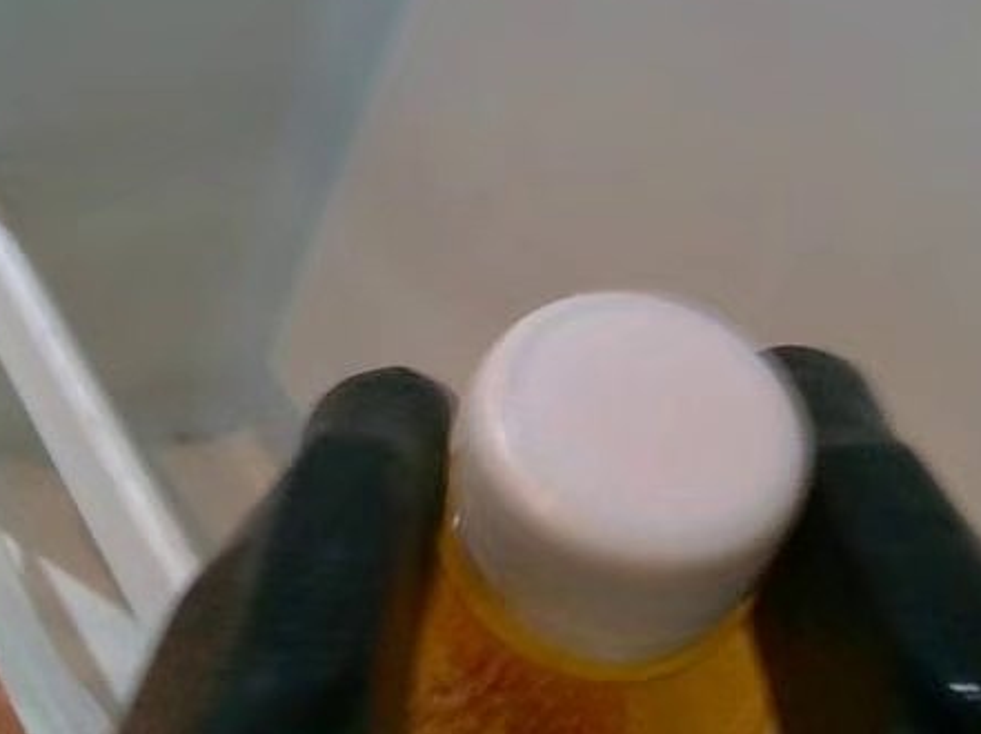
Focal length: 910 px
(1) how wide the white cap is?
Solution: From the image, the width of the white cap is estimated at 26 millimetres.
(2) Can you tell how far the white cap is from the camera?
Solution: Relative to the camera, the white cap sits at a depth of 70 millimetres.
